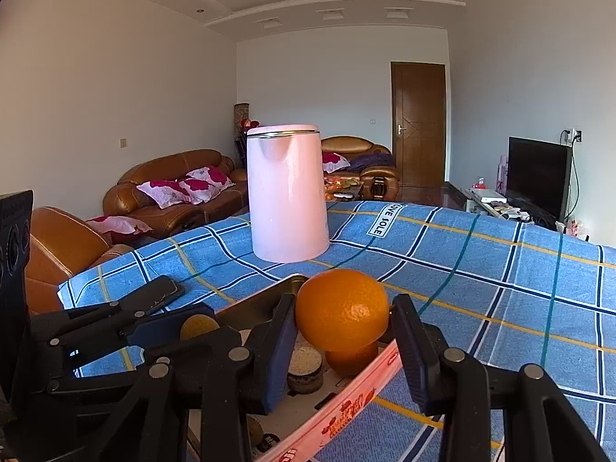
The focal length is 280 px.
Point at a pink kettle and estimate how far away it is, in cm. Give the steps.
Pixel: (286, 192)
Edge pixels: (281, 125), (292, 262)
Apparent size = √((292 - 281)² + (262 - 125)²) = 137 px
Real size ≈ 21.3 cm
Distance = focal length × real size / apparent size = 280 × 21.3 / 137 = 43.5 cm
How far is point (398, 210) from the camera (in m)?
0.51
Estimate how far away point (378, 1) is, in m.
2.73
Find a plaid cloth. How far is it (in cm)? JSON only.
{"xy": [514, 294], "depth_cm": 31.4}
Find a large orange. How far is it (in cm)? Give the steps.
Pixel: (341, 306)
Edge pixels: (295, 309), (388, 309)
Apparent size = 388 - 295 = 93 px
Real size ≈ 3.7 cm
Distance = focal length × real size / apparent size = 280 × 3.7 / 93 = 11.1 cm
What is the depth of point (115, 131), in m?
1.92
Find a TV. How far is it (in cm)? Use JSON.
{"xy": [539, 166], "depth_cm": 141.6}
